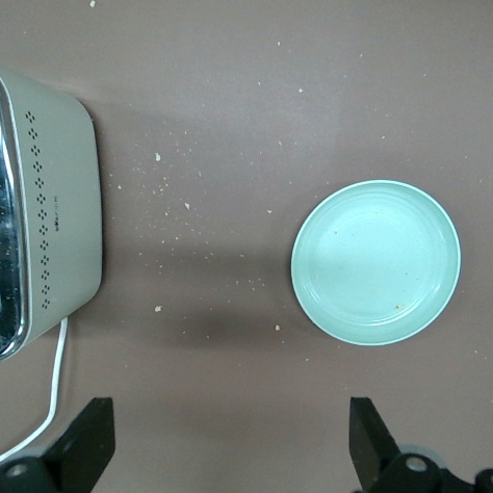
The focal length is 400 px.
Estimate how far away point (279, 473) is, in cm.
55.1
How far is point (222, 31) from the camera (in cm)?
44.5
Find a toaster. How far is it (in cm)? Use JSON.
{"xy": [24, 134], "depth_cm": 31.2}
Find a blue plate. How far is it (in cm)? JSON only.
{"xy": [375, 254], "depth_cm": 48.8}
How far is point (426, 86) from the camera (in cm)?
45.6
